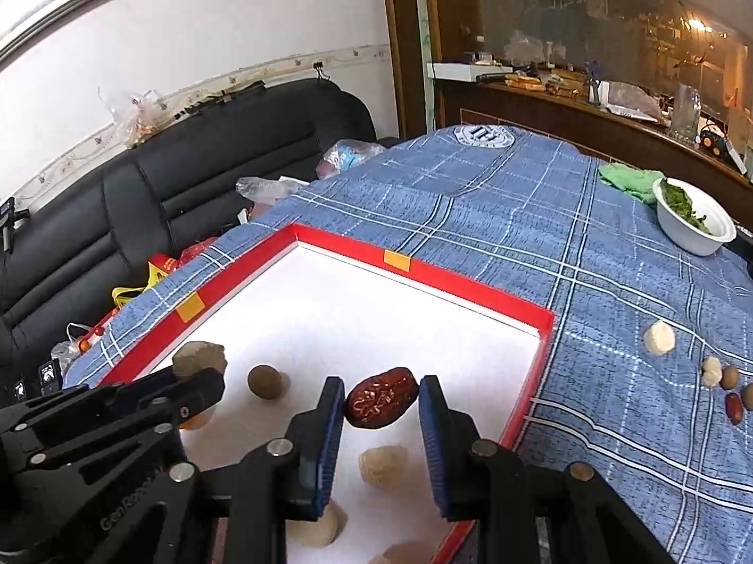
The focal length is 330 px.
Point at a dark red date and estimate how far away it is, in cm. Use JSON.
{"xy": [380, 397], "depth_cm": 10.7}
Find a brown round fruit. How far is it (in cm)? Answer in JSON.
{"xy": [264, 381], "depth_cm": 18.3}
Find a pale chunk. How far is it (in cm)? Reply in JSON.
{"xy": [658, 338], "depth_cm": 18.1}
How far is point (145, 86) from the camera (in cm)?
72.9
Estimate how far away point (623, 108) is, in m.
0.53
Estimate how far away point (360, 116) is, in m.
1.10
